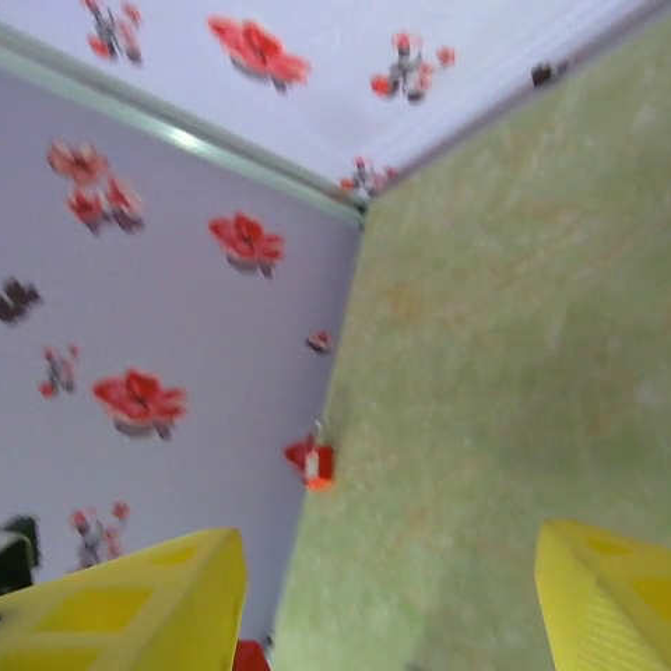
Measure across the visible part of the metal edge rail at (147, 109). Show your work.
True span ≈ 4.8 cm
Opposite edges: (138, 129), (153, 97)
Apparent span = √((153 - 138)² + (129 - 97)²) = 35 px
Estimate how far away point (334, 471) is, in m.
0.670
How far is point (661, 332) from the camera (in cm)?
35.1
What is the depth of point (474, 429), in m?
0.476
